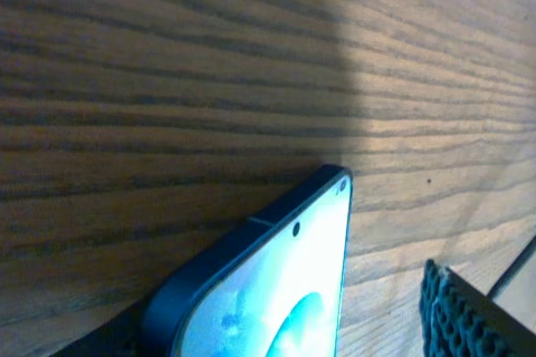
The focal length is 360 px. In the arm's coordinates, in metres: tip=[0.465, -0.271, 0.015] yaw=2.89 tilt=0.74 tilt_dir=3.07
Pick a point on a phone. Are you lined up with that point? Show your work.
Phone: pixel (248, 302)
Spot straight below the gripper: (302, 274)
Error right in the picture ≈ -0.019 m
Error up in the picture ≈ 0.003 m
Picture right, in the arm's axes = (cos(yaw), sin(yaw)) = (cos(2.89), sin(2.89)) = (-0.969, 0.249)
Picture up, in the arm's axes = (-sin(yaw), cos(yaw)) = (-0.249, -0.969)
Move = error right · picture right + error up · picture up = -0.019 · (-0.969, 0.249) + 0.003 · (-0.249, -0.969) = (0.018, -0.008) m
New position = tip + move = (0.465, -0.271) + (0.018, -0.008) = (0.483, -0.279) m
Distance to move = √(0.018² + (-0.008)²) = 0.01970 m
Lined up (within 0.02 m)? 0.01970 < 0.02, so yes
